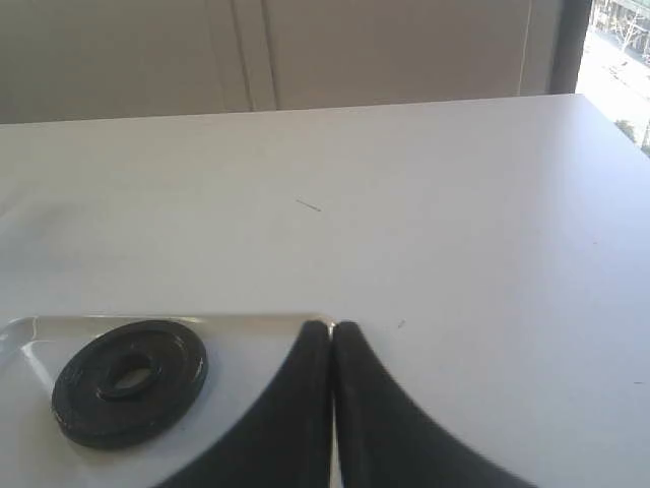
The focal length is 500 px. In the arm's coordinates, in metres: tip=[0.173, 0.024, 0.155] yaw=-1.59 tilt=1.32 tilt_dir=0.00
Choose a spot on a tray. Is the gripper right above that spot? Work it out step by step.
Tray: at (22, 345)
Spot straight below the gripper: below the image
Offset right in the image ≈ -0.221 m
Offset up in the image ≈ 0.162 m
Image right, in the arm's axes = (cos(yaw), sin(yaw)) = (cos(-1.59), sin(-1.59)) = (-0.019, -1.000)
Image up, in the arm's axes = (-sin(yaw), cos(yaw)) = (1.000, -0.019)
Move = offset right × image right + offset up × image up = -0.221 × (-0.019, -1.000) + 0.162 × (1.000, -0.019) = (0.166, 0.218) m
Target = tip + move = (0.173, 0.024) + (0.166, 0.218) = (0.339, 0.242) m
Length of the move = √(0.166² + 0.218²) = 0.274 m
Lined up (within 0.02 m)? 0.274 ≥ 0.02, so no
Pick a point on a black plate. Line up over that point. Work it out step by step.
Black plate: at (130, 381)
Spot straight below the gripper: below the image
Offset right in the image ≈ -0.135 m
Offset up in the image ≈ 0.128 m
Image right, in the arm's axes = (cos(yaw), sin(yaw)) = (cos(-1.59), sin(-1.59)) = (-0.019, -1.000)
Image up, in the arm's axes = (-sin(yaw), cos(yaw)) = (1.000, -0.019)
Move = offset right × image right + offset up × image up = -0.135 × (-0.019, -1.000) + 0.128 × (1.000, -0.019) = (0.131, 0.133) m
Target = tip + move = (0.173, 0.024) + (0.131, 0.133) = (0.304, 0.157) m
Length of the move = √(0.131² + 0.133²) = 0.187 m
Already lined up (within 0.02 m)? 0.187 ≥ 0.02, so no
